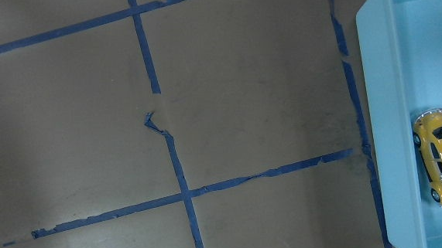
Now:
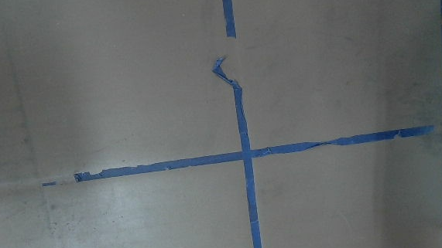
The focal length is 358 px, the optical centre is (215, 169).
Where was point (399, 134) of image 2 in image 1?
[321, 160]
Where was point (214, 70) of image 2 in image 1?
[145, 124]
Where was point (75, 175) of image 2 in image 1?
[32, 233]
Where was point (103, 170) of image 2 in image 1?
[56, 225]
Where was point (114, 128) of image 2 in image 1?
[62, 186]
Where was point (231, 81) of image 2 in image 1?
[162, 131]
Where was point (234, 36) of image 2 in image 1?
[159, 93]
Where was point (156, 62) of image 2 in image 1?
[93, 123]
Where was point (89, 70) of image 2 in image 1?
[35, 137]
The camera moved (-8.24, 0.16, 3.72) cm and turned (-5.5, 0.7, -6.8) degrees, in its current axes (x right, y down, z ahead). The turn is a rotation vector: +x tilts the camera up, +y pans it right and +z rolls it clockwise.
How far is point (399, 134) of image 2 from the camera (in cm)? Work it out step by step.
Same point in image 1: (321, 160)
Lens distortion: small
With the camera's turn undone = (321, 160) rotated by (5.5, -0.7, 6.8) degrees = (319, 138)
Parallax in x = 319 - 399 = -80 px
Pixels from centre = 319 - 215 = 104 px
Depth = (focal length * move right - pixels from centre * move ahead) / parallax = (358 * (-8.24) - 104 * 3.72) / (-80) = (-2949.92 - 386.88) / (-80) = -3336.8 / (-80) = 41.7 cm
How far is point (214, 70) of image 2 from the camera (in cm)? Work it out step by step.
Same point in image 1: (145, 124)
Lens distortion: small
With the camera's turn undone = (145, 124) rotated by (5.5, -0.7, 6.8) degrees = (147, 80)
Parallax in x = 147 - 214 = -67 px
Pixels from centre = 147 - 215 = -68 px
Depth = (focal length * move right - pixels from centre * move ahead) / parallax = (358 * (-8.24) - (-68) * 3.72) / (-67) = (-2949.92 - (-252.96)) / (-67) = -2696.96 / (-67) = 40.3 cm
